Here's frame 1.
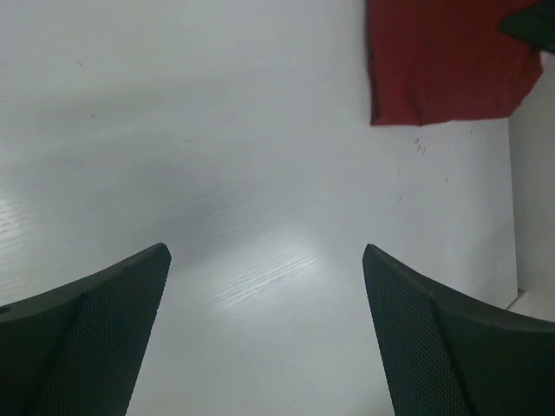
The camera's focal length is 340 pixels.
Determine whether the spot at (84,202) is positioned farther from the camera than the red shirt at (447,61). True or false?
False.
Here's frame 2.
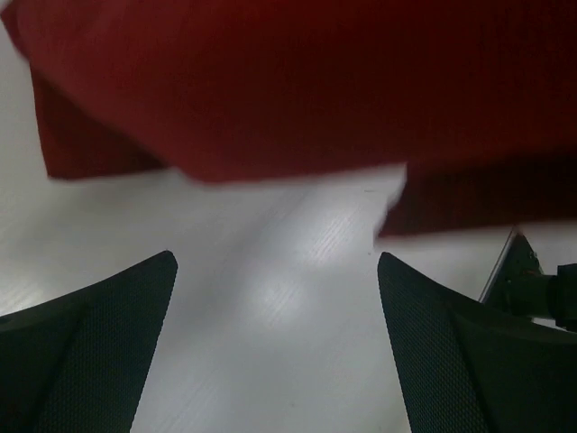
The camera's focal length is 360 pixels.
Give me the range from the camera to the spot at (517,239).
57.1 cm.
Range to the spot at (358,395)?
37.3 cm.
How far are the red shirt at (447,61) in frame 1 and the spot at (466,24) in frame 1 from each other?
4.0 cm.
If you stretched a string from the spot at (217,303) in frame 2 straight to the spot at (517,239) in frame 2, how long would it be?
51.1 cm.
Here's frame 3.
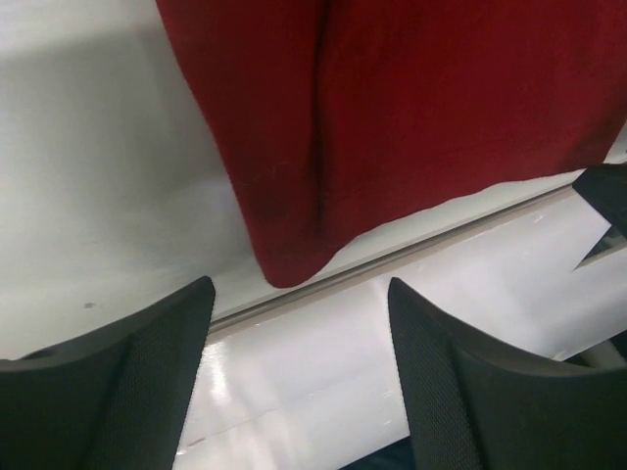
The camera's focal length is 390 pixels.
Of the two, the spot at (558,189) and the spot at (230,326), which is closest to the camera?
The spot at (230,326).
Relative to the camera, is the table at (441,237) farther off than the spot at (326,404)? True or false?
False.
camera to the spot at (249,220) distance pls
13.5 cm.
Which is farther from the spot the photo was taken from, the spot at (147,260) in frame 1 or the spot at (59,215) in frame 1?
The spot at (59,215) in frame 1.
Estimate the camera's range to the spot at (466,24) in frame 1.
37.1 cm.
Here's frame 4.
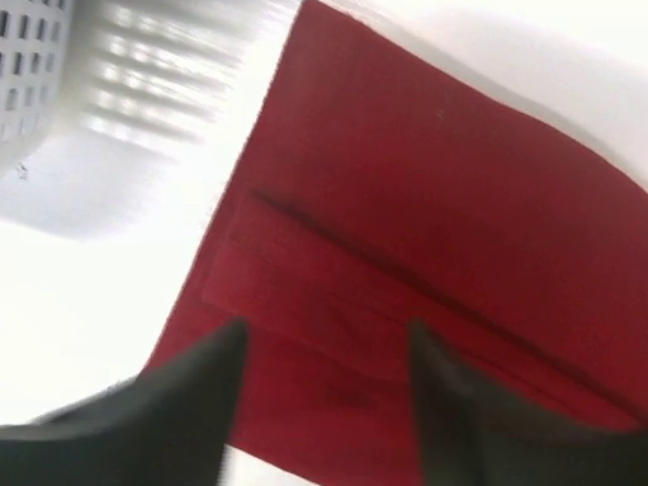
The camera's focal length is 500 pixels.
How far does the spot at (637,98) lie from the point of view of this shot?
18.0 cm.
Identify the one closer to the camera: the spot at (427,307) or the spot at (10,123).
The spot at (10,123).
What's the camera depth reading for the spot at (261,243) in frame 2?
33.1 cm.
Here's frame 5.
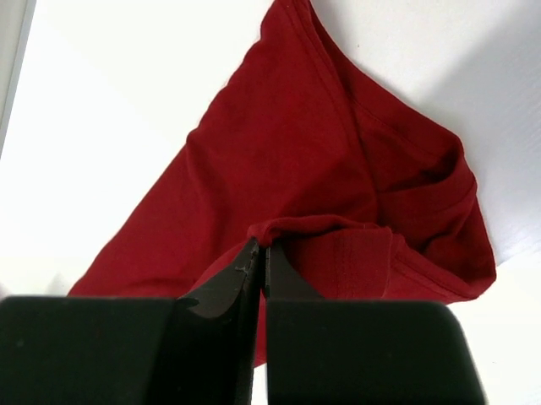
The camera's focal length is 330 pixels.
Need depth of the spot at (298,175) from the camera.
23.2 cm.
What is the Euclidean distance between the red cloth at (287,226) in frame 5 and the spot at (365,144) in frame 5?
9.8 cm.
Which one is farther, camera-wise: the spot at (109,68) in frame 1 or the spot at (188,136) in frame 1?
The spot at (188,136) in frame 1.
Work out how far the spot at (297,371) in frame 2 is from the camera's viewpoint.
33.7 cm.
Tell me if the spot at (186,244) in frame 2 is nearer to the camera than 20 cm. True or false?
False.
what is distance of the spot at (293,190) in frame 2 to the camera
35.5 cm.
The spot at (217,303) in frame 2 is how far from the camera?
30.3 cm.
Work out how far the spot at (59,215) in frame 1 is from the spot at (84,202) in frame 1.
1.9 cm.
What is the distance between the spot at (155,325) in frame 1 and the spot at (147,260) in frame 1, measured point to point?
20.0 cm.
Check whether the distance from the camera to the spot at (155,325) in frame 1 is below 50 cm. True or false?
True.
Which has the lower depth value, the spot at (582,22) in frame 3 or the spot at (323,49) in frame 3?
The spot at (323,49) in frame 3.
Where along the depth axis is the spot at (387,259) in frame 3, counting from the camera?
20.9 cm.
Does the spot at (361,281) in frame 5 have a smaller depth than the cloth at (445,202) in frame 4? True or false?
True.
